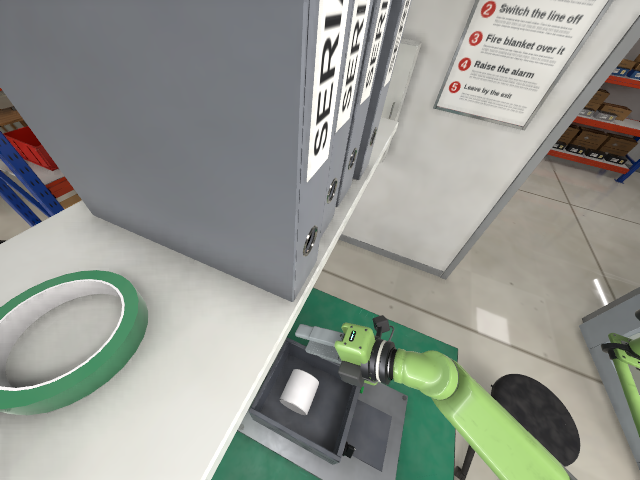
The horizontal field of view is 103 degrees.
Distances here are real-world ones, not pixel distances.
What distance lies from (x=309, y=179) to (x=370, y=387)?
894mm

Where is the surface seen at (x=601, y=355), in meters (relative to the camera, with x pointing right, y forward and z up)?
(1.991, 1.800, -0.817)

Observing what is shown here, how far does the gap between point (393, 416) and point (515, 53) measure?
1.611 m

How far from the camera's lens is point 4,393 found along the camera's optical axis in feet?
0.483

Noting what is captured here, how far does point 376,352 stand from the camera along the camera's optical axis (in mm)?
391

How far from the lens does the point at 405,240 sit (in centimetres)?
213.9

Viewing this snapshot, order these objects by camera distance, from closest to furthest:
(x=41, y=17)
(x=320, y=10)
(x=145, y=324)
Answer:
(x=320, y=10) < (x=41, y=17) < (x=145, y=324)

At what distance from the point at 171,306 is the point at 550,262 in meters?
3.327

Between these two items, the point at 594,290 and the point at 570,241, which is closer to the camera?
the point at 594,290

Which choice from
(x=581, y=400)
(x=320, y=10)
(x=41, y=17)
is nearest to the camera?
(x=320, y=10)

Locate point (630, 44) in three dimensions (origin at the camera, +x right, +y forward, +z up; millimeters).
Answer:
(1254, 1028, 790)

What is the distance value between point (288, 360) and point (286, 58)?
3.005 feet

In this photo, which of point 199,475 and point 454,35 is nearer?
point 199,475

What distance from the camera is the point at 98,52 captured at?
0.426 ft

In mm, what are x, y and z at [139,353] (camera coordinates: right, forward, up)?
(-132, 186, -83)

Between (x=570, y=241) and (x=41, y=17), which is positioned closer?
(x=41, y=17)

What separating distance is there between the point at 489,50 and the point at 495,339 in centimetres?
184.3

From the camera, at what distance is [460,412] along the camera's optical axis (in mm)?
329

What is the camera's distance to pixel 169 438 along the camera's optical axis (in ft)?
0.510

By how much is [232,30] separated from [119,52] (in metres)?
0.071

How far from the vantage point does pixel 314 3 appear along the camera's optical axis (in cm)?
8.9

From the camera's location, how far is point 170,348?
0.625 ft

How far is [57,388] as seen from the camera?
15.1 cm
